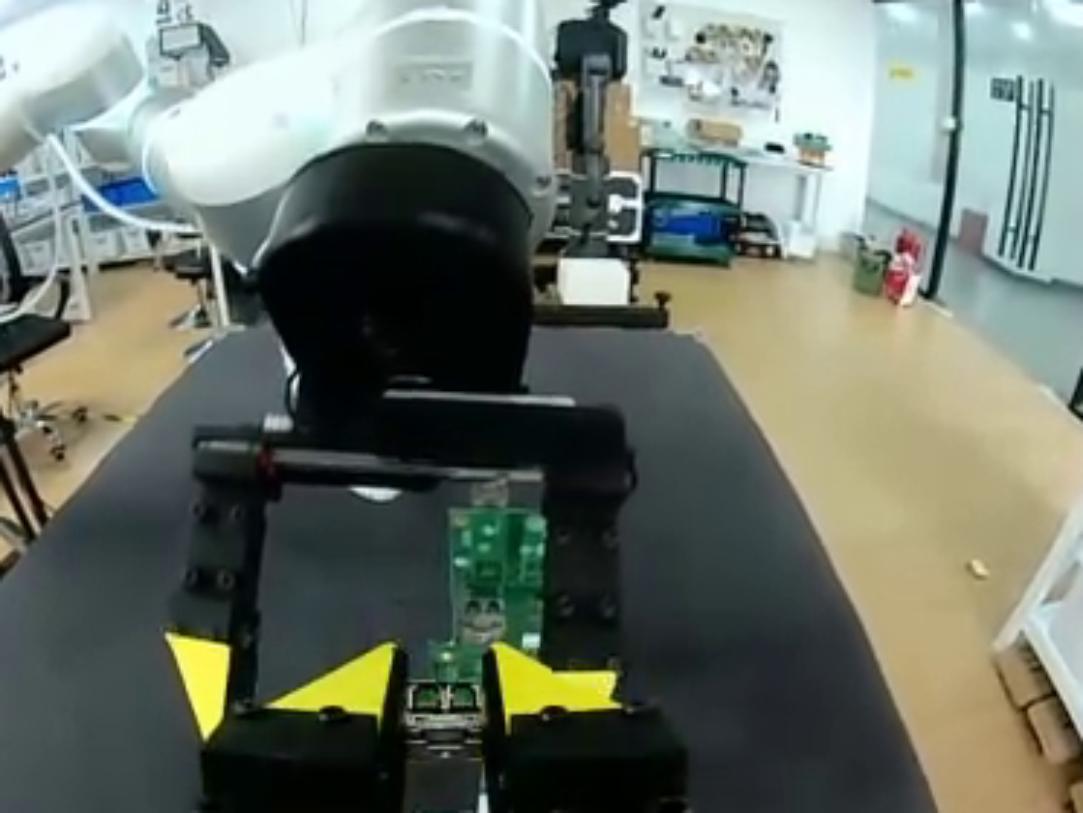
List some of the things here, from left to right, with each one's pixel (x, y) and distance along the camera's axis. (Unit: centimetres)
1. white box: [582, 283]; 249.6 cm
2. blue box: [704, 222]; 358.9 cm
3. red fire extinguisher: [901, 274]; 309.0 cm

